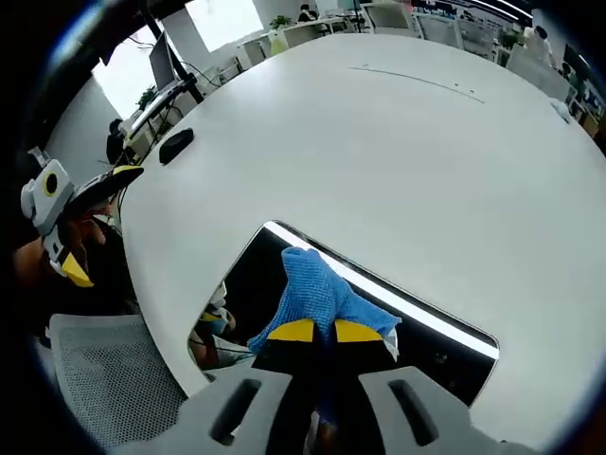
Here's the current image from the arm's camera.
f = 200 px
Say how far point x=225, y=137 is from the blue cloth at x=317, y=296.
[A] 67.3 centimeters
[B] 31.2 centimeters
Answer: B
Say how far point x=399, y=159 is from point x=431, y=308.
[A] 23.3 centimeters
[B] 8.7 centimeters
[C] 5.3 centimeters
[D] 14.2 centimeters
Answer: D
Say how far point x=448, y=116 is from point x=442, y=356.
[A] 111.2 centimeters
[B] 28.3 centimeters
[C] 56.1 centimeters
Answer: B
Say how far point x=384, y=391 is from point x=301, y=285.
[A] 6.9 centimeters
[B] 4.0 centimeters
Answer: A
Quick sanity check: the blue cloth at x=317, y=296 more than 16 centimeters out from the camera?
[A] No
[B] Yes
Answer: A
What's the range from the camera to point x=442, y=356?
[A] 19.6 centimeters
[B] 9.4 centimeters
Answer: B
